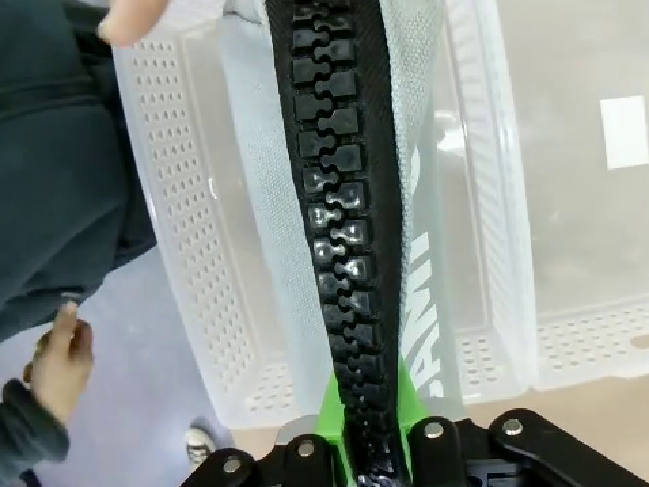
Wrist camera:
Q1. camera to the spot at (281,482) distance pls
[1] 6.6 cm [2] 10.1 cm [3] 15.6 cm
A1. 2

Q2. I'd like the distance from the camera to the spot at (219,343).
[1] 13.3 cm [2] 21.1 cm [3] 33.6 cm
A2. 3

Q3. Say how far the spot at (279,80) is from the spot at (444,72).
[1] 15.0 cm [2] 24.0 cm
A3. 2

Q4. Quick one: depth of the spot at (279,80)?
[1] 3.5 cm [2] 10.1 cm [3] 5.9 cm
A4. 2

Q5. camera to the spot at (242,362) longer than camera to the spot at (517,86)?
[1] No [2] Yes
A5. 2

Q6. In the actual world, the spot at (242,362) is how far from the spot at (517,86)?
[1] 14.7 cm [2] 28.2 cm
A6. 2

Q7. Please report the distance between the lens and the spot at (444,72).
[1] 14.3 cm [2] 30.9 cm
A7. 2

